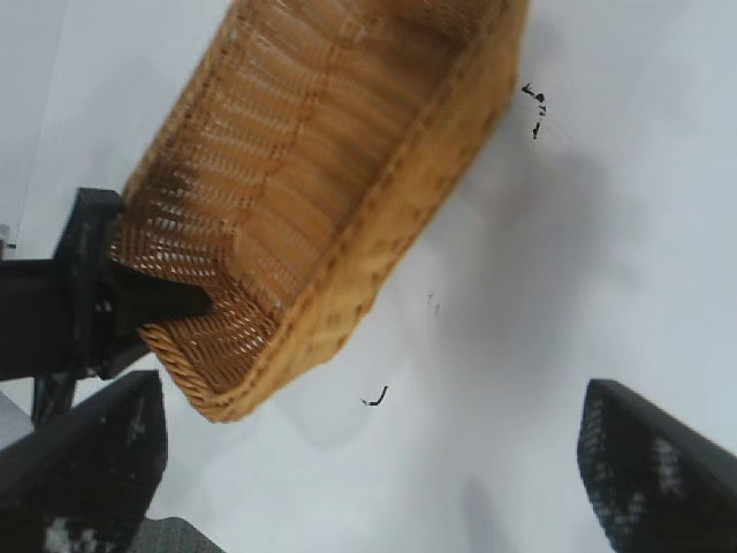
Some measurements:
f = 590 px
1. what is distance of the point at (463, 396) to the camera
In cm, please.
34.6 centimeters
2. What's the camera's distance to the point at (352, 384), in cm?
39.1 centimeters
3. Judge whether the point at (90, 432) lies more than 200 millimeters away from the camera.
No
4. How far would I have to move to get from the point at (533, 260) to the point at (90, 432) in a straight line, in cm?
27.8 centimeters
